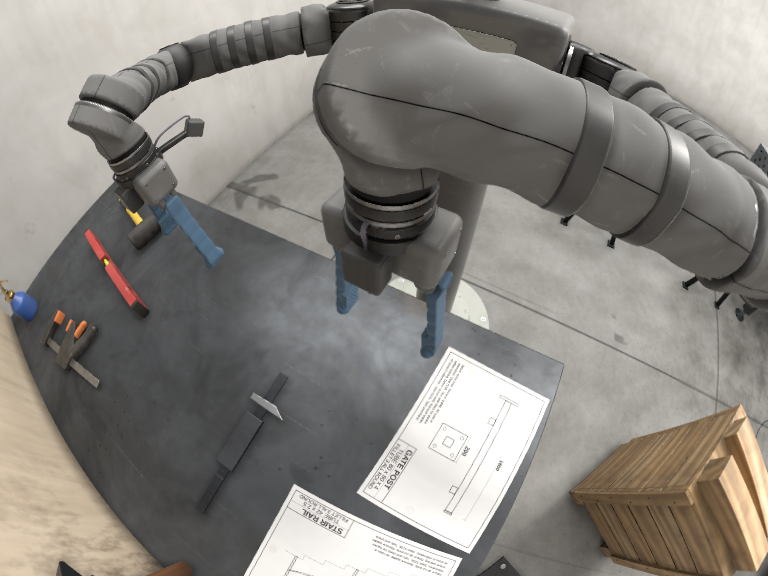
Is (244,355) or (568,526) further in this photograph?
(568,526)

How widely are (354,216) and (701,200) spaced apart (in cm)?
20.7

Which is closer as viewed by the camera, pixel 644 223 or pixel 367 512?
pixel 644 223

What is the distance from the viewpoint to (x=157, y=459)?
0.471m

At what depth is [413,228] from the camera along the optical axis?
0.210 metres

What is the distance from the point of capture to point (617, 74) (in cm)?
31.0

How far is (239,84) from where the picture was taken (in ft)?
5.694

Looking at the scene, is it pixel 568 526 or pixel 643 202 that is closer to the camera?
pixel 643 202

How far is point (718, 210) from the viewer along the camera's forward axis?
0.105 m

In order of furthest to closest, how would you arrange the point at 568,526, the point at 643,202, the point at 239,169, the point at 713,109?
the point at 713,109 > the point at 239,169 > the point at 568,526 > the point at 643,202

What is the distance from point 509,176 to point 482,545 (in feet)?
1.755

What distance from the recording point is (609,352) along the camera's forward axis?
138.5 cm

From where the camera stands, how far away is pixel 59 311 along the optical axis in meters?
0.610

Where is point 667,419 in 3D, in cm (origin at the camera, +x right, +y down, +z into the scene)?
(144.5, 67.0, 117.0)

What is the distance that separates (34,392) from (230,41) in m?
0.960

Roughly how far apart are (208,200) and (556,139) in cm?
231.0

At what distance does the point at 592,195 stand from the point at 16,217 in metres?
1.905

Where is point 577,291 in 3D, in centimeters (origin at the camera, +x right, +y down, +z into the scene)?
(102.8, 1.9, 156.7)

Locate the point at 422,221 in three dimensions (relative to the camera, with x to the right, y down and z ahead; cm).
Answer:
(2.5, -4.3, 21.2)

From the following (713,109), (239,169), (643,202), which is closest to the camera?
(643,202)

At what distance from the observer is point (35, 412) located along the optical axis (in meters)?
0.435

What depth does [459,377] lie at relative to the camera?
549 mm

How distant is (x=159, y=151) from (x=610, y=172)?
1.493ft
